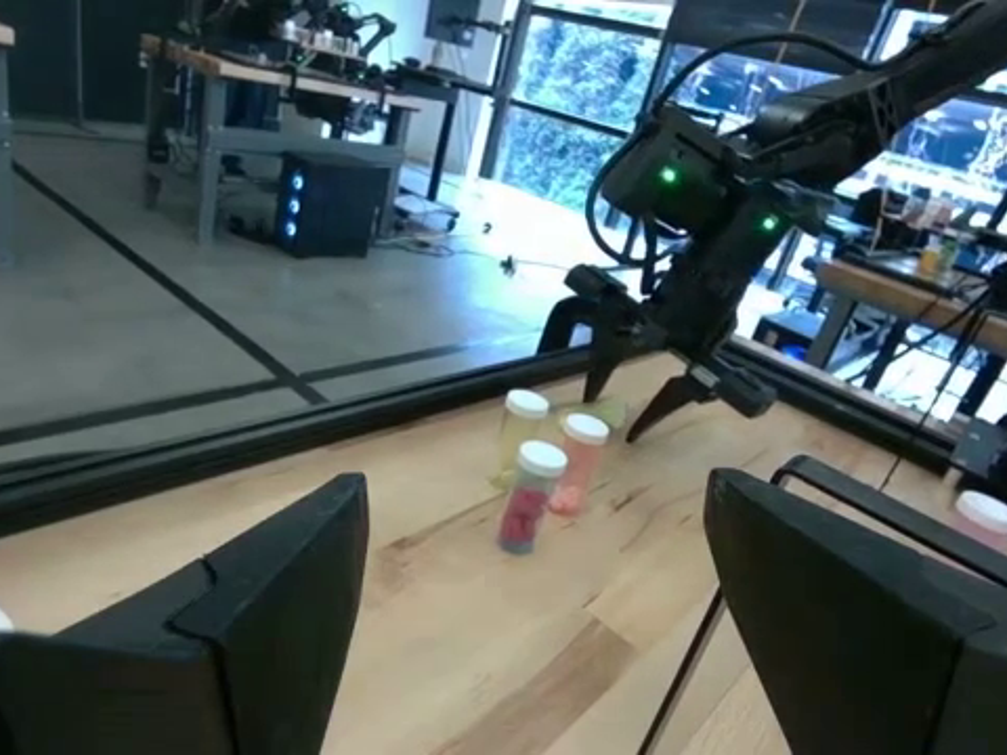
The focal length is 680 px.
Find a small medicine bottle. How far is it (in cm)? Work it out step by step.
Pixel: (540, 462)
Opposite edges: (518, 554), (546, 442)
Size in the image = √((546 - 518)² + (554 - 442)²) = 115 px
True size ≈ 6.8 cm
Distance from the camera = focal length × true size / size in the image = 680 × 6.8 / 115 = 40.2 cm
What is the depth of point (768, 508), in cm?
8.8
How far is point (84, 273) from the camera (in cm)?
235.2
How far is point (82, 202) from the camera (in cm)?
300.5
